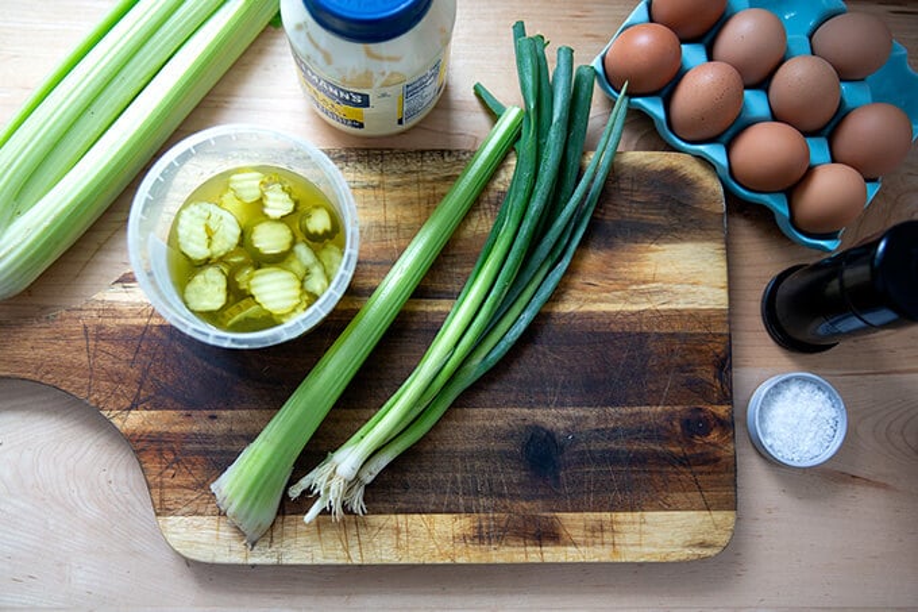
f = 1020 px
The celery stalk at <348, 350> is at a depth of 589 mm.
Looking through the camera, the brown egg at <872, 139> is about 607 mm away.
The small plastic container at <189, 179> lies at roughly 600 mm from the camera.
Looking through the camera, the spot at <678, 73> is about 628 mm away.
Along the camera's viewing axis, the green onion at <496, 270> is 597 mm out.
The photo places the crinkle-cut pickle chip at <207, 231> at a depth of 569 mm.
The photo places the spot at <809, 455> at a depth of 624 mm.
